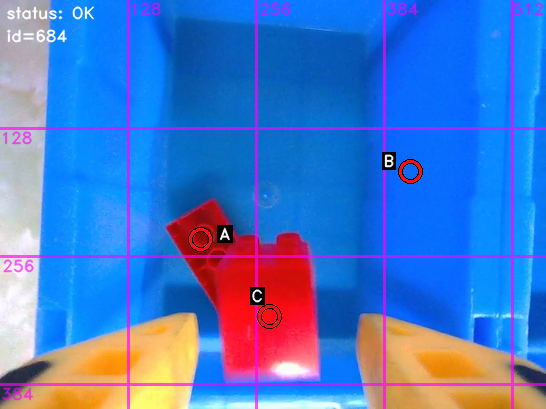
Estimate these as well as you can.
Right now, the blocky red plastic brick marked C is 2.6 cm from the gripper tips.
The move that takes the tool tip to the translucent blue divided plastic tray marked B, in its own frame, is 6.3 cm to the right, 0.8 cm up and 8.1 cm forward.
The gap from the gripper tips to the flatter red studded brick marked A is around 10.3 cm.
